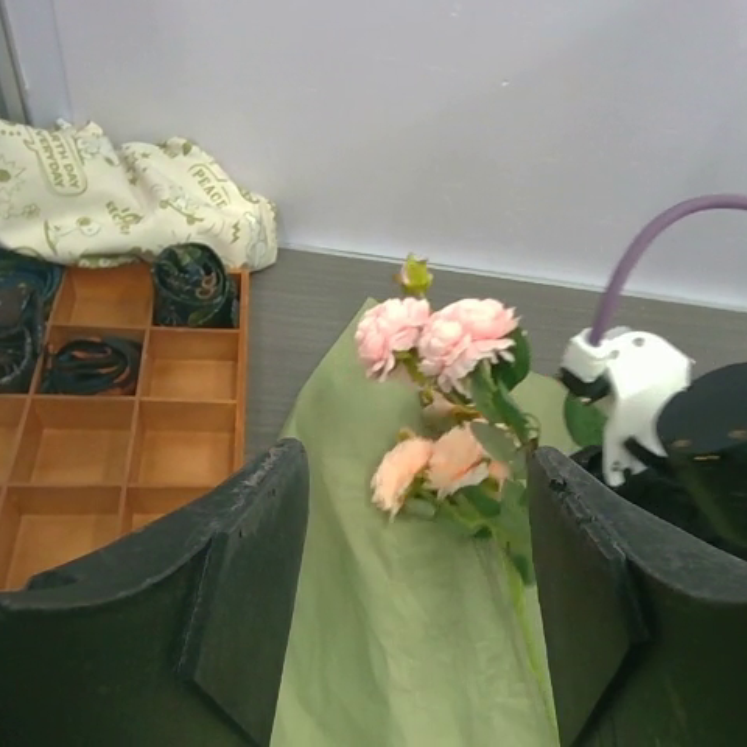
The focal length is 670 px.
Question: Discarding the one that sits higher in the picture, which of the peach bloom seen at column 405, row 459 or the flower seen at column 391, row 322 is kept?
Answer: the peach bloom

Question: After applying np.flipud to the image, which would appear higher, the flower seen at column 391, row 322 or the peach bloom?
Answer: the peach bloom

